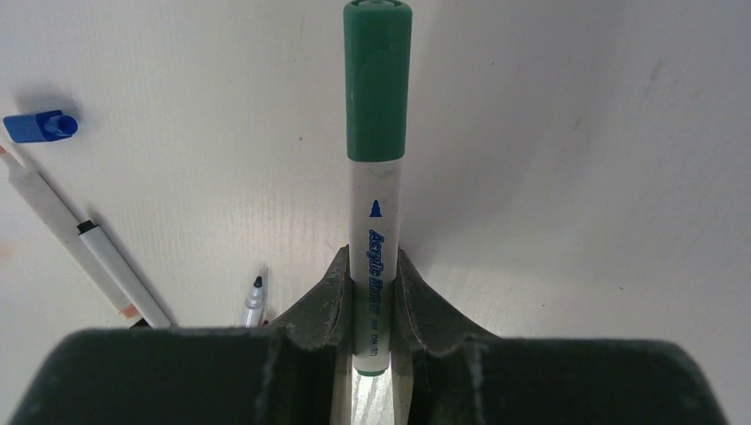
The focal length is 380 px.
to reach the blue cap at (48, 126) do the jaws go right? no
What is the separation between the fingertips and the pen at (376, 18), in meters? 0.094 meters
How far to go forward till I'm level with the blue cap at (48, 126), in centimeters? 5.6 centimeters
